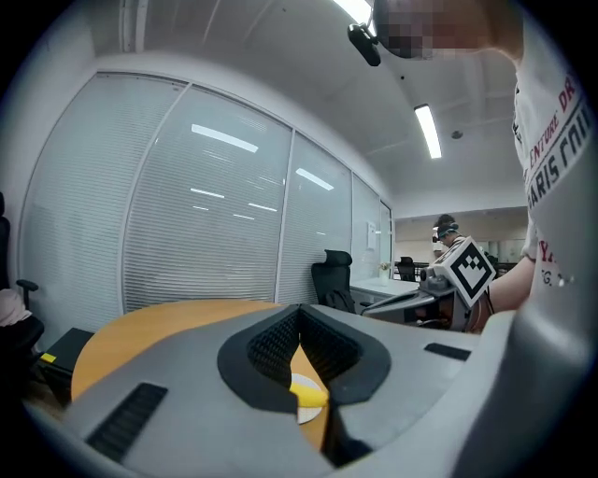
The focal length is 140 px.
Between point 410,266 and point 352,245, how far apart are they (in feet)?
5.960

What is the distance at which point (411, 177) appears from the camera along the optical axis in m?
2.881

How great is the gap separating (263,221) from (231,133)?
760 millimetres

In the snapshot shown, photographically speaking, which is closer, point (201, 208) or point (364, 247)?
point (201, 208)

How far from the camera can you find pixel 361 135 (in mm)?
2285

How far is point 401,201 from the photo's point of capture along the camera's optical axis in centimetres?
302.3

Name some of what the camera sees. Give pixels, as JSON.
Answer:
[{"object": "corn cob", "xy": [309, 395]}]

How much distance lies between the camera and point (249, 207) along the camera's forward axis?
986 mm

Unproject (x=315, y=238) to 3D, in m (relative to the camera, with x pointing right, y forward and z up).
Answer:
(0.163, 1.367, -0.011)

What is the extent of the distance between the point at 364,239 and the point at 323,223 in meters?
0.947

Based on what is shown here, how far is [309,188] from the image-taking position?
4.462 feet

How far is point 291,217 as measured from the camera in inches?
47.42

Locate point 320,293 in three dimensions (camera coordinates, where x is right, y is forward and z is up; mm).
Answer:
(195, 1178, -494)

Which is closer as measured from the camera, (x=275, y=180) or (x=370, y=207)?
(x=275, y=180)

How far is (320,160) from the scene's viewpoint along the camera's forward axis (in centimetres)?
148.4

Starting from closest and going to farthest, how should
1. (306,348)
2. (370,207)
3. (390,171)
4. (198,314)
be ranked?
(306,348)
(198,314)
(370,207)
(390,171)

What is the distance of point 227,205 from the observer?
89.3 cm

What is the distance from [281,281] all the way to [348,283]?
2.417ft
